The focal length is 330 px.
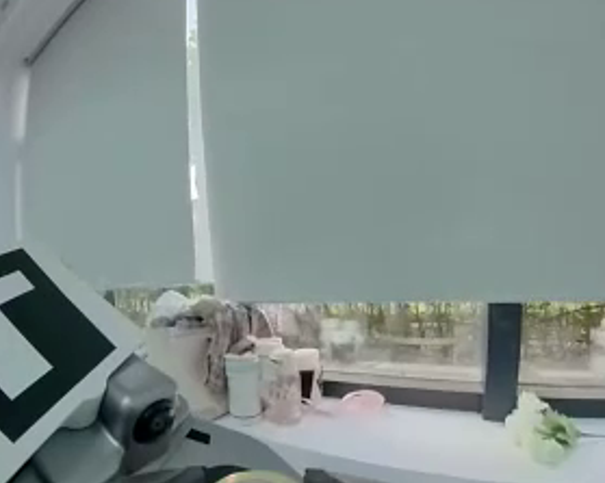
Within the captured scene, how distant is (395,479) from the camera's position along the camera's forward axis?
523 millimetres

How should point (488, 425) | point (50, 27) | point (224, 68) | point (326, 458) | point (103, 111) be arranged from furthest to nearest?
point (50, 27) > point (103, 111) > point (224, 68) > point (488, 425) > point (326, 458)

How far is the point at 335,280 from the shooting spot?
0.847 metres

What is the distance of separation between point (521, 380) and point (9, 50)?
3.583 m

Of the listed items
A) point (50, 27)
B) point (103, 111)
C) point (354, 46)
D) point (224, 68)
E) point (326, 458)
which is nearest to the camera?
point (326, 458)

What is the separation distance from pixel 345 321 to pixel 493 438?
575mm

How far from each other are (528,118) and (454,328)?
57.5cm

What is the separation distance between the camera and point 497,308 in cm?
71.3

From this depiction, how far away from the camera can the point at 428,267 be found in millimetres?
750

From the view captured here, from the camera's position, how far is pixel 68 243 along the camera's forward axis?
1477mm

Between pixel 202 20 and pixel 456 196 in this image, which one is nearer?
pixel 456 196

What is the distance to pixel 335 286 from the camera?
0.845 metres

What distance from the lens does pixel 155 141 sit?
46.85 inches

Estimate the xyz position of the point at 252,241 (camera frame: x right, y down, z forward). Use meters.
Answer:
(-0.146, -0.002, 0.965)

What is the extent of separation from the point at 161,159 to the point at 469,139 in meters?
1.001

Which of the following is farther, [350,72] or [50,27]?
[50,27]

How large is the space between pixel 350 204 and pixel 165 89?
876 mm

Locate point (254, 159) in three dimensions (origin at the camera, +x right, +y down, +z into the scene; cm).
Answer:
(-13.8, -24.9, 98.1)

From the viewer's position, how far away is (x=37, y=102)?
71.56 inches

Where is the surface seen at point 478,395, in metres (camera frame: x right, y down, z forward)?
(0.467, 0.377, 0.750)

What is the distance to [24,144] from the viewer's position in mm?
1884

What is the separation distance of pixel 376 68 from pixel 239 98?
427 mm

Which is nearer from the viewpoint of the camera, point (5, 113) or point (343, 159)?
point (343, 159)
